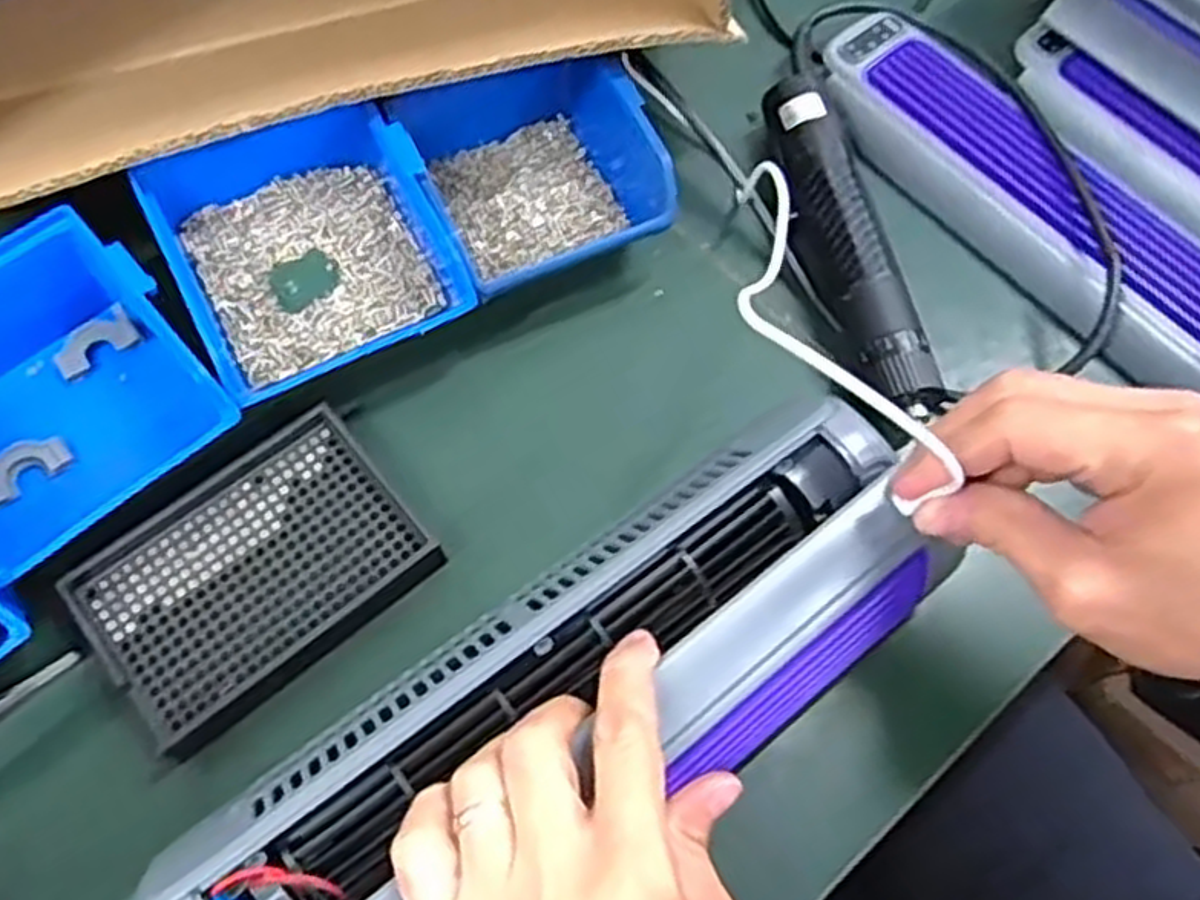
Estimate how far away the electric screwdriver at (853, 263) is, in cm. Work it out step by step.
Opposite edges: (782, 78), (908, 405)
Actual size across the view ≈ 17.8 cm
Size in pixels = √((908 - 782)² + (405 - 78)²) = 350 px
Focal length ≈ 1000 px
Depth = focal length × actual size / size in pixels = 1000 × 17.8 / 350 = 50.9 cm
